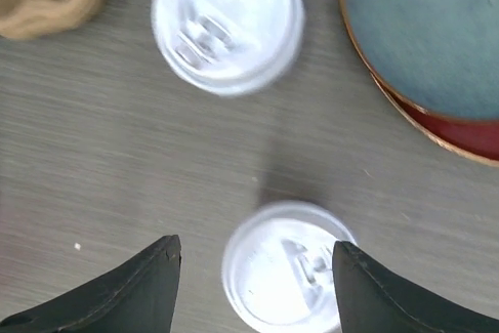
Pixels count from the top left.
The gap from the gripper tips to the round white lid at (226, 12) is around 16 centimetres.
